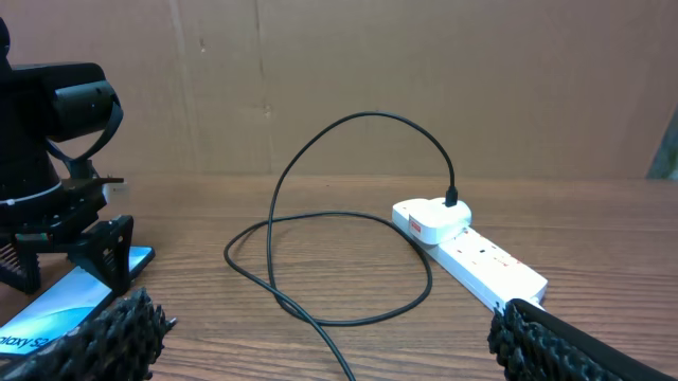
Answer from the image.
Relative to the gripper, the white power strip @ (498, 278) is on the right.
For the fingertips to be even with the white power strip @ (498, 278), the arm must advance 19.6 cm.
